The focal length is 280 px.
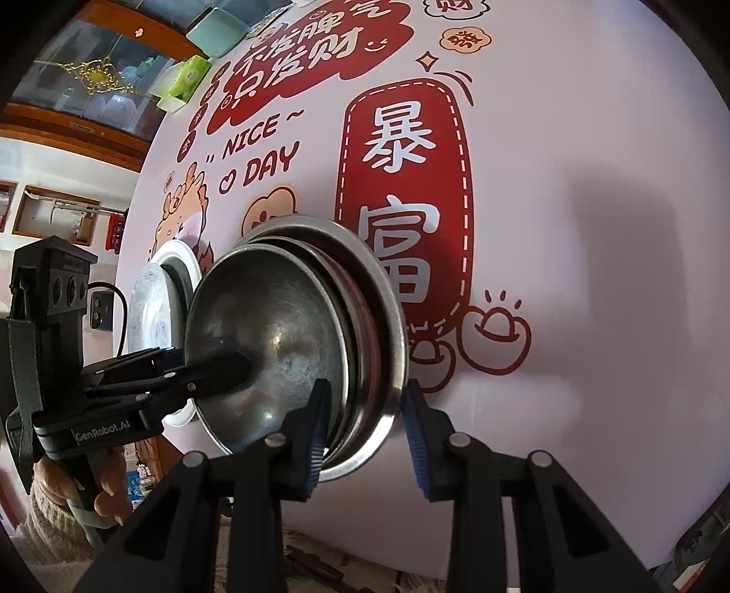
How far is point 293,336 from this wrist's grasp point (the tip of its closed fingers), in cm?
4.9

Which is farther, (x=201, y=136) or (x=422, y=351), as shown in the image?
(x=201, y=136)

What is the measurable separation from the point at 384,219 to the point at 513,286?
3.60 inches

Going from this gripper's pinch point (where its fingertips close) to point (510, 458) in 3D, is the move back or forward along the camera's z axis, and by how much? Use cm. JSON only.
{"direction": "back", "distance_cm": 6.2}

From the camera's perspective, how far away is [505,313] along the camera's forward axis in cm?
14.2

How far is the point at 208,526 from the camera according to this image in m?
0.046

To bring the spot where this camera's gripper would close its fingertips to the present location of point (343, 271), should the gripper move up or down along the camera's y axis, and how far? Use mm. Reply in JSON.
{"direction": "up", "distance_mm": 55}

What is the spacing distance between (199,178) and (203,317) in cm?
26.8

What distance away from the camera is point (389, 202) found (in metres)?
0.175

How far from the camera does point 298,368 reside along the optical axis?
5.70 inches

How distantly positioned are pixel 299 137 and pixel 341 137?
0.049 m

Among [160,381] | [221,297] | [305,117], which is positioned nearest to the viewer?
[160,381]

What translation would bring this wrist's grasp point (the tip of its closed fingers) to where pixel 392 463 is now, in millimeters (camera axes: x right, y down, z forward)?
(16, 62, 36)

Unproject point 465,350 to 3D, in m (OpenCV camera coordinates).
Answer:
(0.056, 0.021, 0.150)

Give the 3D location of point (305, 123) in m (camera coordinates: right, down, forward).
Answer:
(-0.058, -0.181, 0.215)

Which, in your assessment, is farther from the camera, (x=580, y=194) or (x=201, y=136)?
(x=201, y=136)

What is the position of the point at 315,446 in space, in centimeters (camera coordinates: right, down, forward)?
(-1.6, 4.1, 7.8)

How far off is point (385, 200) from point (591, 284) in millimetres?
140

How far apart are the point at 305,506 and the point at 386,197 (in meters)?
0.252

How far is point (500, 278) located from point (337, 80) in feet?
0.800

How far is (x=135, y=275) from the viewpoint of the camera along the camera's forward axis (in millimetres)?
382

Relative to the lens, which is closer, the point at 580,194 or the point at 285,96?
the point at 580,194

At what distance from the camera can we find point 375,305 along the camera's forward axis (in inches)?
4.67

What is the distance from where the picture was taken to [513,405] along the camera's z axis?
0.447ft

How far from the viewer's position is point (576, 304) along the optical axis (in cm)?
12.3

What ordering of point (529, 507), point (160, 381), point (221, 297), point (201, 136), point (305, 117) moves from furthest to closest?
point (201, 136)
point (305, 117)
point (221, 297)
point (160, 381)
point (529, 507)

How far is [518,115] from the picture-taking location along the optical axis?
13.5 cm
